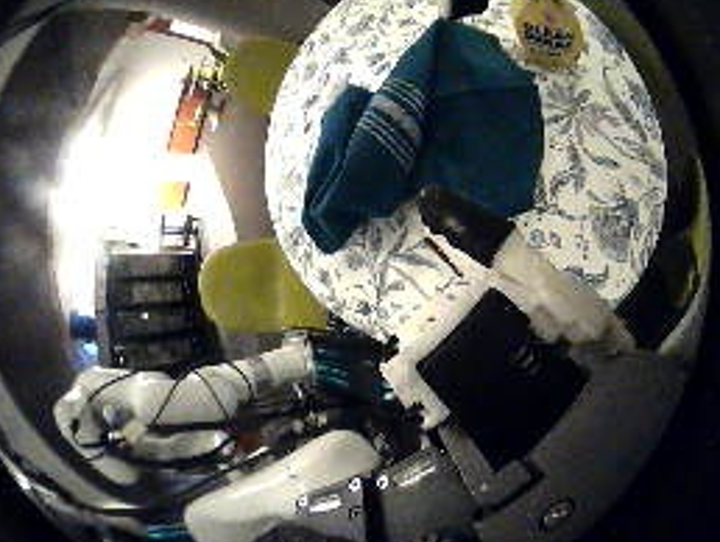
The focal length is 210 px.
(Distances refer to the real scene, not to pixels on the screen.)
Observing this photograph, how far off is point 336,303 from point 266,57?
1404mm

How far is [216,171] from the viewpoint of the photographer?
113.68 inches

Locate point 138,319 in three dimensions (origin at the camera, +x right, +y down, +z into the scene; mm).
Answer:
(-3318, 904, 2140)

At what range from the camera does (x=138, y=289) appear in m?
2.241

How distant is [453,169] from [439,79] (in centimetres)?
10.3

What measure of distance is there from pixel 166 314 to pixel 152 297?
0.363 metres

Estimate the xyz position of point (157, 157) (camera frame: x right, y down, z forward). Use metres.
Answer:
(-4.289, -2.347, 2.831)

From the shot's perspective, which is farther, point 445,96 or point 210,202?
point 210,202

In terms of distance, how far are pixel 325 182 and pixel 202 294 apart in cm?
91.4

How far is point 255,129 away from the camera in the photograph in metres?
2.064

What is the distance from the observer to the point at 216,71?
2.541 metres

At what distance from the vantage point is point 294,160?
18.35 inches

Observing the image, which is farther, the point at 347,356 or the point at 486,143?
the point at 347,356

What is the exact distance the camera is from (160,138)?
8.801ft

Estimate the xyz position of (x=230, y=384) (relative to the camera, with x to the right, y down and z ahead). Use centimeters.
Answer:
(-26.4, 25.2, 37.5)

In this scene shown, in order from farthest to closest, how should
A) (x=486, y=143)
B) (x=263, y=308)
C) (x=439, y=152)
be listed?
(x=263, y=308)
(x=439, y=152)
(x=486, y=143)

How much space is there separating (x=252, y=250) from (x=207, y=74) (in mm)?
4941

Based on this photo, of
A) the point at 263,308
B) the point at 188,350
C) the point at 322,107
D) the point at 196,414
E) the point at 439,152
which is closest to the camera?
the point at 439,152

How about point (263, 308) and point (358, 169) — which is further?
point (263, 308)

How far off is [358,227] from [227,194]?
307.8cm

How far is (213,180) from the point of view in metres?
2.973

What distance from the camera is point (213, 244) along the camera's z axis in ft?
9.731

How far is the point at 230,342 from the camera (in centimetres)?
289.3
